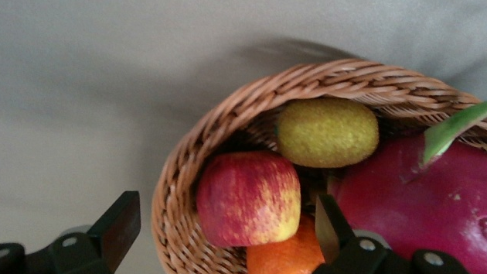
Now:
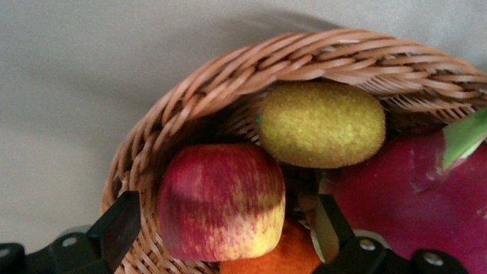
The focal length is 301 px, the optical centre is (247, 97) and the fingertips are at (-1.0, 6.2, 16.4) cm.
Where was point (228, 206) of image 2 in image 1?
[258, 201]
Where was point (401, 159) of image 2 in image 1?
[392, 158]
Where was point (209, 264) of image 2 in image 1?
[235, 253]
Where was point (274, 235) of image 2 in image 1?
[294, 223]
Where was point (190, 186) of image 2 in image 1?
[226, 187]
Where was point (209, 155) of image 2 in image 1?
[239, 161]
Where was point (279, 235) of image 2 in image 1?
[297, 223]
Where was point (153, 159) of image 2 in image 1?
[195, 168]
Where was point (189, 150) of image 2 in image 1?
[221, 158]
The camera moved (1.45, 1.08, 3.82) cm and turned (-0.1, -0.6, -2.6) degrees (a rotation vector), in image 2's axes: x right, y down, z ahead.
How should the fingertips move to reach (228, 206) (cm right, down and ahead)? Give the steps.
In image 1: (258, 201)
Lens distortion: small
Without the rotation = (258, 201) rotated by (0.1, 0.6, 2.6) degrees = (256, 201)
Shift in x = 256 − 228 = 28 px
Pixels from centre = 256 − 247 = 9 px
Depth = (focal length × move right − pixels from centre × move ahead) / shift = (301 × 1.45 − 9 × 3.82) / 28 = (436.45 − 34.38) / 28 = 402.07 / 28 = 14.4 cm
Right of the camera = (x − centre x) × depth / focal length = (228 − 247) × 14.4 / 301 = -0.9 cm
Down from the camera = (y − centre y) × depth / focal length = (206 − 97) × 14.4 / 301 = 5.2 cm
From the fingertips = (right, down, depth) − fingertips = (-0.9, 5.2, 14.4) − (-1.0, 6.2, 16.4) = (0.1, -1.0, -2.0) cm
Between the fingers? maybe
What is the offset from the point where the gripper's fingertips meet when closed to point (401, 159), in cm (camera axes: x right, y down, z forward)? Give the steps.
In image 1: (392, 158)
Lens distortion: small
Without the rotation = (392, 158) rotated by (0.1, 0.6, 2.6) degrees = (393, 164)
Shift in x = 393 − 401 = -8 px, too small to triangulate
Estimated depth ≈ 14.9 cm
Right of the camera = (x − centre x) × depth / focal length = (401 − 247) × 14.9 / 301 = 7.6 cm
Down from the camera = (y − centre y) × depth / focal length = (159 − 97) × 14.9 / 301 = 3.1 cm
From the fingertips = (right, down, depth) − fingertips = (7.6, 3.1, 14.9) − (-1.0, 6.2, 16.4) = (8.6, -3.1, -1.5) cm
Between the fingers? no
